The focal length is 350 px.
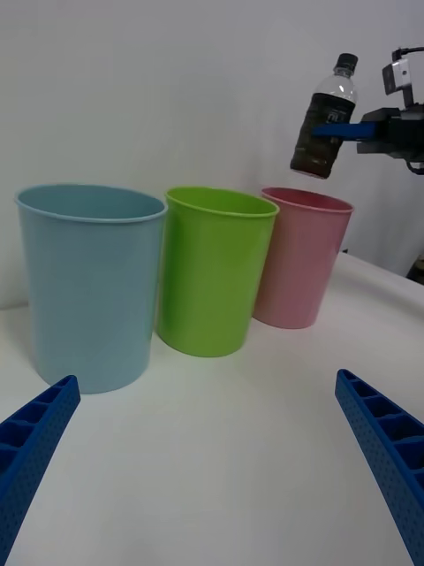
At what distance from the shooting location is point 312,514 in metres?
0.31

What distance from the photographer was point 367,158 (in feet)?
3.14

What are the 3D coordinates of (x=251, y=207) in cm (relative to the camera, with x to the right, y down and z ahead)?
(6.2, -11.9, 53.3)

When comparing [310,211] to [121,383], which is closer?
[121,383]

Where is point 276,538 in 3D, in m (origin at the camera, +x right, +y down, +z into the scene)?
(0.054, 0.210, 0.286)

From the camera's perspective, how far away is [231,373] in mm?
467

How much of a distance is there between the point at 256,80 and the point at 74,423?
24.04 inches

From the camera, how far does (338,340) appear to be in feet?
1.84

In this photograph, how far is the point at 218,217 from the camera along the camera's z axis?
407 mm

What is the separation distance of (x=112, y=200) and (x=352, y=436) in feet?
1.34

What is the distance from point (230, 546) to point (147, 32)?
60.2 cm

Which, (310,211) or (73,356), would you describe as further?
(310,211)

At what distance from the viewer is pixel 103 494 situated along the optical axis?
0.30 metres

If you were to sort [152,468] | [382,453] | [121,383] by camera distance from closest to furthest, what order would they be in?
[382,453] < [152,468] < [121,383]

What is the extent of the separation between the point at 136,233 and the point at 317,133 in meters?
0.30

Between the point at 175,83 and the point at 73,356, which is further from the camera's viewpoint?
the point at 175,83

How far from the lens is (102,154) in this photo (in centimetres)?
51.0

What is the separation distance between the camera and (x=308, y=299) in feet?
1.84

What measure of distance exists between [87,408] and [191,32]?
0.54m

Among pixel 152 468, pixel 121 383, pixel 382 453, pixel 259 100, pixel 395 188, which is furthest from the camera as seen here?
pixel 395 188

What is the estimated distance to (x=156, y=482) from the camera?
0.32m

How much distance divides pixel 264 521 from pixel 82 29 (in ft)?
1.90

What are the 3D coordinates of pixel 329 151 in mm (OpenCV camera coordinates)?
(167, -187, 486)
